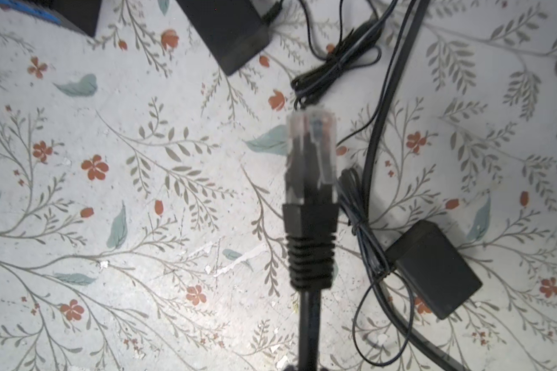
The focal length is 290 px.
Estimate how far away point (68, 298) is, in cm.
20.2
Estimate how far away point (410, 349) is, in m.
0.209
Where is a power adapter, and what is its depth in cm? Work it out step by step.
Position in the image: (436, 271)
Edge pixels: (411, 286), (456, 249)
Size in pixels = sqrt((456 - 411)^2 + (286 - 249)^2) = 58 px
Actual size: about 3.5 cm
Distance from the camera = focal length * actual size / size in pixels = 290 * 3.5 / 58 = 17.5 cm
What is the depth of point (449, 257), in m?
0.175
